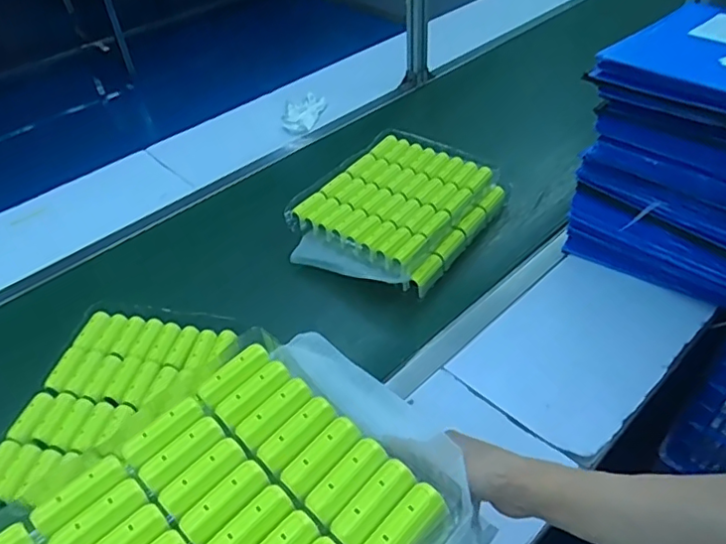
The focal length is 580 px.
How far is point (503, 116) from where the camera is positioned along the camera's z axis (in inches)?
55.43

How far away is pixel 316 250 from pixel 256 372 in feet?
1.667

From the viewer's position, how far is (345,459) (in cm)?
48.6

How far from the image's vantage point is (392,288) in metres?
1.026

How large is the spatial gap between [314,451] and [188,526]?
0.115 m

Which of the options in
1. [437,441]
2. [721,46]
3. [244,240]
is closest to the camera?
[437,441]

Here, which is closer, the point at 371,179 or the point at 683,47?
the point at 683,47

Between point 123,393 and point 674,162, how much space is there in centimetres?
88.3

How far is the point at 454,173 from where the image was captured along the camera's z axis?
1154 millimetres

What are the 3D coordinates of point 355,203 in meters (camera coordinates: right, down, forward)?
(-0.015, -0.130, 1.103)

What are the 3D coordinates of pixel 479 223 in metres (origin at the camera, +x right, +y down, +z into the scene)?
(0.224, -0.093, 1.125)

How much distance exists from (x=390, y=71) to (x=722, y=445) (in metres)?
1.149

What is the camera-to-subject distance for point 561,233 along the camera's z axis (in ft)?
3.541

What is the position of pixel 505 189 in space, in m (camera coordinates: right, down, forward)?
(0.287, -0.168, 1.182)

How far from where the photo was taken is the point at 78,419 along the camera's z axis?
0.831 meters

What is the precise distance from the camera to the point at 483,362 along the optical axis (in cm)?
88.0

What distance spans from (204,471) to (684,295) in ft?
2.739

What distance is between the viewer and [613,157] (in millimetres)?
930

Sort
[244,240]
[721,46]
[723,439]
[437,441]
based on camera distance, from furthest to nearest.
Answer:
[244,240]
[723,439]
[721,46]
[437,441]

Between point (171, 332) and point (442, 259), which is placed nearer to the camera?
point (171, 332)

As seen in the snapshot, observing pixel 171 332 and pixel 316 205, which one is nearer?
pixel 171 332

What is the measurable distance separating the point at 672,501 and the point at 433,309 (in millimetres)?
641

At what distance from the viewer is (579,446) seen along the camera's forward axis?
0.794 meters
